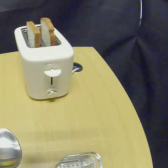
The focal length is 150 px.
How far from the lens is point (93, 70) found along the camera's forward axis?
57.2 centimetres

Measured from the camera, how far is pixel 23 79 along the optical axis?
466 mm

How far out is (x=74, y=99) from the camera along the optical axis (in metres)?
0.446

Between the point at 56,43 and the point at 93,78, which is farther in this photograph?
the point at 93,78

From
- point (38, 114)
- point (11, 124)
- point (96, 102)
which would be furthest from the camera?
point (96, 102)

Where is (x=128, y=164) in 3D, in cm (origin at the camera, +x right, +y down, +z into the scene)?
(14.7, 21.5, 33.1)

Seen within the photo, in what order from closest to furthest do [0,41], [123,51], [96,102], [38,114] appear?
1. [38,114]
2. [96,102]
3. [0,41]
4. [123,51]

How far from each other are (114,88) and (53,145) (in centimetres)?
31.2

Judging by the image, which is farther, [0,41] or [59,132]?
[0,41]

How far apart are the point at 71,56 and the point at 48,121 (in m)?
0.199

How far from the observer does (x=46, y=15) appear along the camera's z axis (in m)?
0.626

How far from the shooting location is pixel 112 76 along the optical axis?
0.572 metres

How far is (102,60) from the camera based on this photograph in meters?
0.647

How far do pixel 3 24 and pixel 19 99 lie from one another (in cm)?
43.5

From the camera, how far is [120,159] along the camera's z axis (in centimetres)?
33.8

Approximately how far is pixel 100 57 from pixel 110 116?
1.075ft

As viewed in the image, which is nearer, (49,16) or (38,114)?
(38,114)

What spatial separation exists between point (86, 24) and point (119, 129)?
60.0 centimetres

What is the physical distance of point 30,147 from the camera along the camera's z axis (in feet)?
0.985

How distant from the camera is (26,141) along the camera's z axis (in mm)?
310

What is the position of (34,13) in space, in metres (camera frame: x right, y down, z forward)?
(-0.170, -0.382, 0.594)

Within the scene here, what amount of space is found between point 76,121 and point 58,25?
54.4cm

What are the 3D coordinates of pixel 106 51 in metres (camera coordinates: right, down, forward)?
(0.161, -0.233, 0.923)
